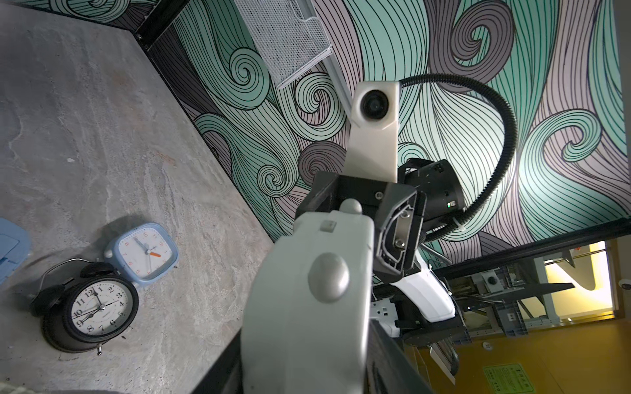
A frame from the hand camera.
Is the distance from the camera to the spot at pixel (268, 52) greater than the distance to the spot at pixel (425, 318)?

Yes.

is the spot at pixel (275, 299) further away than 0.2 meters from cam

No.

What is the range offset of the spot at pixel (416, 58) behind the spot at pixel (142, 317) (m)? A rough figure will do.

Approx. 0.17 meters.

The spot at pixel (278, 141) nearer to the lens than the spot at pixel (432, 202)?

No.

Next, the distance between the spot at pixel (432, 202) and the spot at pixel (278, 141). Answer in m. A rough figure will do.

Approx. 0.54 meters.

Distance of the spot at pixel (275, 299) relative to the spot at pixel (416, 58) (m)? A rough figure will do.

Approx. 0.64 meters.

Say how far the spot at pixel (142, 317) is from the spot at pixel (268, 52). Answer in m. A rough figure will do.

Approx. 0.56 meters.

